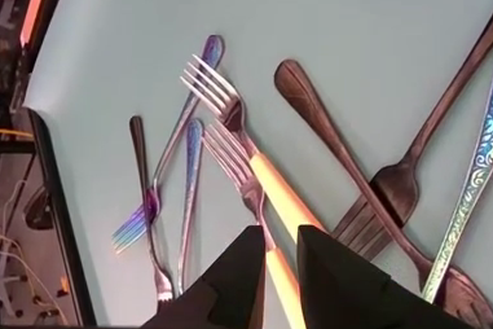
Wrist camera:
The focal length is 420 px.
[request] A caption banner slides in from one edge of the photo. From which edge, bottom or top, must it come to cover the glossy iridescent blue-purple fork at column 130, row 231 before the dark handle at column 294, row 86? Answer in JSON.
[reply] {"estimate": "bottom"}
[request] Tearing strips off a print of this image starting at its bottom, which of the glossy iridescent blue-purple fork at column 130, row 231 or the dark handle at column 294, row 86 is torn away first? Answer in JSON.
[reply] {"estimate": "the glossy iridescent blue-purple fork"}
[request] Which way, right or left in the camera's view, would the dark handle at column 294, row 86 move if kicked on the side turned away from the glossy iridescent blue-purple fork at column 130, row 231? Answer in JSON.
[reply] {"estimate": "left"}
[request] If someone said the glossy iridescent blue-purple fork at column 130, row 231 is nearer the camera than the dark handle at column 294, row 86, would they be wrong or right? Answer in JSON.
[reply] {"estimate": "wrong"}
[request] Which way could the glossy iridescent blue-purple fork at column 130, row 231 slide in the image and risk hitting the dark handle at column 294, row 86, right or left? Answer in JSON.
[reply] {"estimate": "right"}
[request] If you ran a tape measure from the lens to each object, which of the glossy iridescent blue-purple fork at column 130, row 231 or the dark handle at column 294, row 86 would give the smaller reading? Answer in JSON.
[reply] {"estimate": "the dark handle"}
